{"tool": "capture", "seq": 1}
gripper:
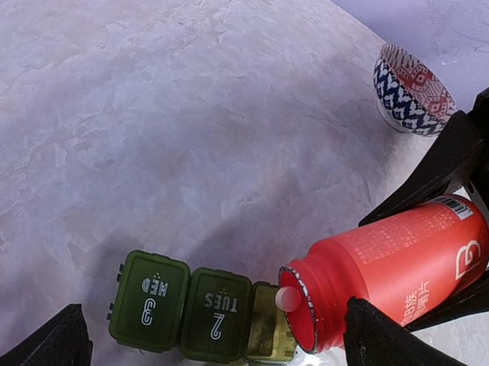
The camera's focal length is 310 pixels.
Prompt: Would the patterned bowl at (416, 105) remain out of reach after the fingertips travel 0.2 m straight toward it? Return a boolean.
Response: true

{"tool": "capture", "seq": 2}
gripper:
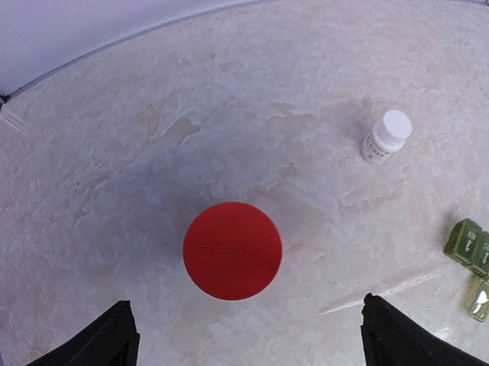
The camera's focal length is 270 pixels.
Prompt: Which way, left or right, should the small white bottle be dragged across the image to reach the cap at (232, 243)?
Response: left

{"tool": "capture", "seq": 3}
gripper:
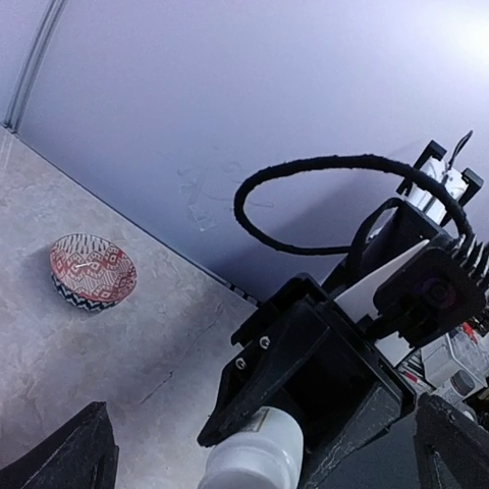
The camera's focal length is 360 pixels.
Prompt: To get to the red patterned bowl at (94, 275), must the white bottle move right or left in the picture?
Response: left

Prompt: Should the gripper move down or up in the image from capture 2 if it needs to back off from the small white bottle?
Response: down

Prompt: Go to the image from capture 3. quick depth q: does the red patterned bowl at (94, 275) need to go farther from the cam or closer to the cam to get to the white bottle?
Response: closer

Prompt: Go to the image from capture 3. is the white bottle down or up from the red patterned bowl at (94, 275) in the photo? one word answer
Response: down

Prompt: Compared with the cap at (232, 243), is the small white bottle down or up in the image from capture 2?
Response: up

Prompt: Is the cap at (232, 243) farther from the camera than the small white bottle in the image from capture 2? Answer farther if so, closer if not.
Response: closer

